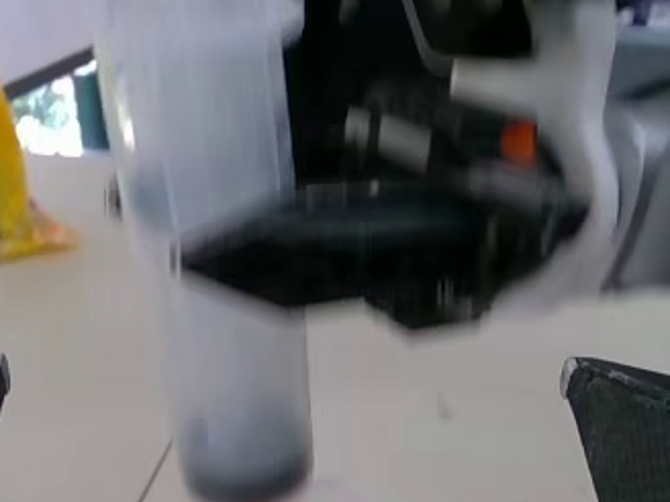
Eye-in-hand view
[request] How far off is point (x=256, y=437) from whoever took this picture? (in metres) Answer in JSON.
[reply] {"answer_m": 0.193}
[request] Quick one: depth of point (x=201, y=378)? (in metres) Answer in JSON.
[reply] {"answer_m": 0.185}
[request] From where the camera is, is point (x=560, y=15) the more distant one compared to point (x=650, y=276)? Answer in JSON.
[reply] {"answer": false}
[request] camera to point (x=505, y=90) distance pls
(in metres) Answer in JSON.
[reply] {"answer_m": 0.215}
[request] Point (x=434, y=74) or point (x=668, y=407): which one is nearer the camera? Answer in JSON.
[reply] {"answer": "point (x=668, y=407)"}
